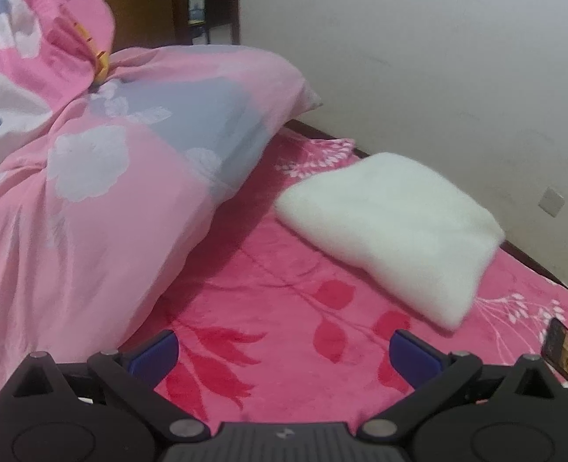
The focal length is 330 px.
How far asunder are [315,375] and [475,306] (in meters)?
0.228

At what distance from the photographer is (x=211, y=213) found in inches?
14.51

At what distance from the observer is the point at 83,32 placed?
0.429 metres

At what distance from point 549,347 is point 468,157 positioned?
947mm

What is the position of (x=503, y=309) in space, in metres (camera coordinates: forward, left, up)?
(0.354, -0.294, -0.100)

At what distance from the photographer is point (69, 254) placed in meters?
0.290

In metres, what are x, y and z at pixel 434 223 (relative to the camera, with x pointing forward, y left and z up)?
(0.387, -0.192, 0.012)

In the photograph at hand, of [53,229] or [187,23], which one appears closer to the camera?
[53,229]

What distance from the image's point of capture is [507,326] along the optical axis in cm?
33.5

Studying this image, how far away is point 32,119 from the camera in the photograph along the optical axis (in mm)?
306

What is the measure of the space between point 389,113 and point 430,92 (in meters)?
0.214

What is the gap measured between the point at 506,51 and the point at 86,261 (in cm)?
119.0

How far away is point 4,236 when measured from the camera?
258 millimetres

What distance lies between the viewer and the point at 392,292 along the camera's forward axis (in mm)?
378

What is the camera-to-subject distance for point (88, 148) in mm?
311

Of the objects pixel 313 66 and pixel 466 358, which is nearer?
pixel 466 358

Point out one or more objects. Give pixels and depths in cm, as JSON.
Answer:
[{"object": "pink quilt", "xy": [62, 202], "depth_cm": 28.8}]

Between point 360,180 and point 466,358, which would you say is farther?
point 360,180
